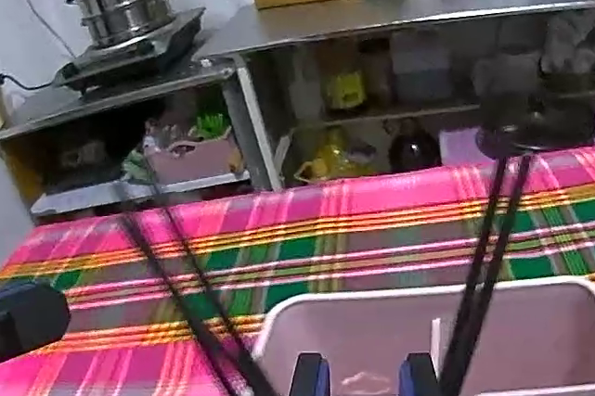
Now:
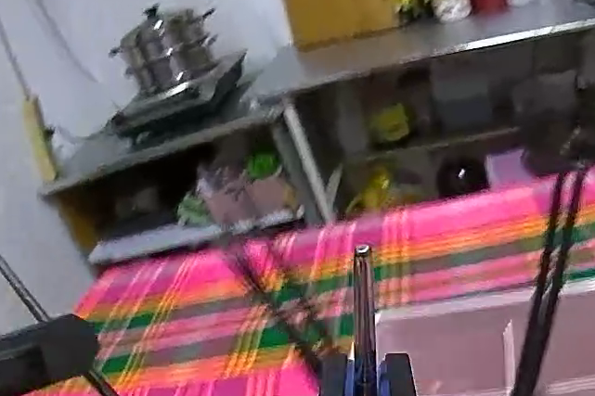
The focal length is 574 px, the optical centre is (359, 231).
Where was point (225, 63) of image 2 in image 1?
[182, 18]
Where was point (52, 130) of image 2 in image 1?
[3, 76]
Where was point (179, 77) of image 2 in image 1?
[135, 30]
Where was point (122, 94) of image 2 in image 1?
[76, 43]
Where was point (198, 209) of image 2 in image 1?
[142, 165]
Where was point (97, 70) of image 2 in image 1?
[52, 17]
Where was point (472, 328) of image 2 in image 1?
[404, 316]
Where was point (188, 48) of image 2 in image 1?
[146, 1]
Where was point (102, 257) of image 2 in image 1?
[45, 209]
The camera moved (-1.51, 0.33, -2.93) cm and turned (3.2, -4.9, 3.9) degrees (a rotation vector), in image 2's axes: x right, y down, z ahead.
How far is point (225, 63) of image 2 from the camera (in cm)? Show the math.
In image 1: (182, 18)
Lens distortion: too large to triangulate
Depth by eye ~ 149.2 cm
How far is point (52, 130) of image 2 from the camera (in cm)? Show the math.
In image 1: (3, 76)
Lens distortion: too large to triangulate
Depth by eye ~ 145.5 cm
